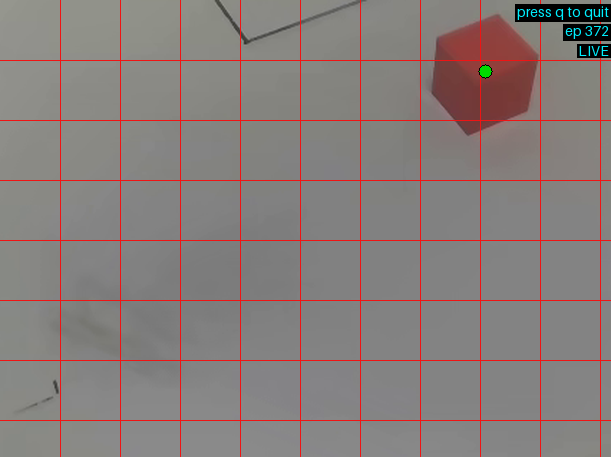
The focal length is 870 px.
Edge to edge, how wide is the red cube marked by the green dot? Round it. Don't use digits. six centimetres
